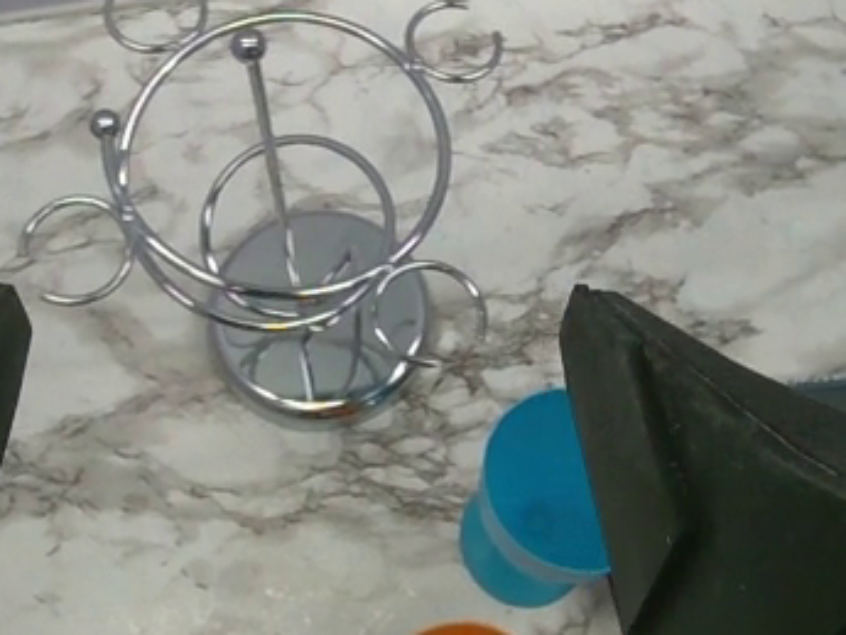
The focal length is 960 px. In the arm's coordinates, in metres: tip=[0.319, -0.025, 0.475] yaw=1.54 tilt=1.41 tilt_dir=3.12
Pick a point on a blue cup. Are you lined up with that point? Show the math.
Blue cup: pixel (530, 540)
Going straight down, the gripper lands at: (327, 633)
Offset right in the picture ≈ 0.091 m
Offset up in the picture ≈ 0.021 m
Picture right, in the arm's axes = (cos(yaw), sin(yaw)) = (cos(1.54), sin(1.54)) = (0.031, 1.000)
Picture up, in the arm's axes = (-sin(yaw), cos(yaw)) = (-1.000, 0.031)
Move = offset right × picture right + offset up × picture up = 0.091 × (0.031, 1.000) + 0.021 × (-1.000, 0.031) = (-0.018, 0.092) m
New position = tip + move = (0.319, -0.025) + (-0.018, 0.092) = (0.301, 0.067) m
Length of the move = √((-0.018)² + 0.092²) = 0.094 m
Lined up (within 0.02 m)? 0.094 ≥ 0.02, so no
